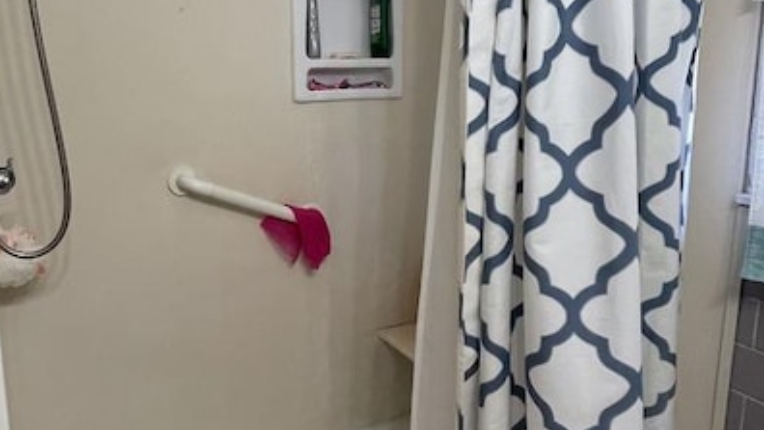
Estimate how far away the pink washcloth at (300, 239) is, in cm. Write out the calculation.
Opposite edges: (262, 230), (330, 230)
True size ≈ 17.8 cm
Size in pixels = 330 - 262 = 68 px
Focal length ≈ 630 px
Depth = focal length · true size / size in pixels = 630 · 17.8 / 68 = 164.9 cm
